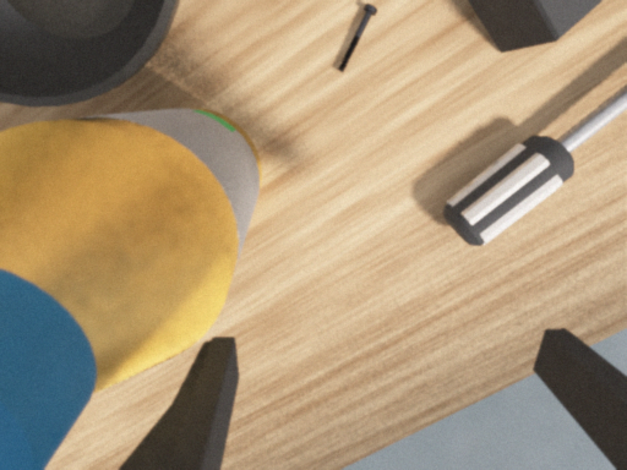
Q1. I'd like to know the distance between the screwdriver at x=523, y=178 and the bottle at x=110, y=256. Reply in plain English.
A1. 6.1 in or so.

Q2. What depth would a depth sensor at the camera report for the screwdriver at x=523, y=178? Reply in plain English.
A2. 5.8 in, roughly.

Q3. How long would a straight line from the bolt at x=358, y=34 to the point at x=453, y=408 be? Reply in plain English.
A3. Around 8.8 in, point to point.

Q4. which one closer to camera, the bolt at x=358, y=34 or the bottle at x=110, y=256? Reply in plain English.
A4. The bottle is closer.

